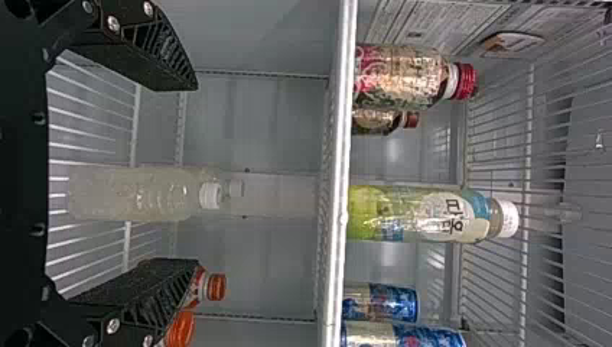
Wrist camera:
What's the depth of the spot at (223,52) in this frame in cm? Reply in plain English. The spot at (223,52) appears at a camera distance of 51.0 cm.
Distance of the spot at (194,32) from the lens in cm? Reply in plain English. The depth of the spot at (194,32) is 44.0 cm.
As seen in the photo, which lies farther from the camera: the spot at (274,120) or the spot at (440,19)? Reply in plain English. Ranking the spot at (274,120) and the spot at (440,19) by depth, the farther comes out as the spot at (274,120).
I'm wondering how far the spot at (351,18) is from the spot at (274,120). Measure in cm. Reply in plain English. Measured point to point, the spot at (274,120) and the spot at (351,18) are 37.4 cm apart.
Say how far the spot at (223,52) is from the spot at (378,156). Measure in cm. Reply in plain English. The Euclidean distance from the spot at (223,52) to the spot at (378,156) measures 35.0 cm.
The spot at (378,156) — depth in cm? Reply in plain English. The range from the camera to the spot at (378,156) is 63.8 cm.
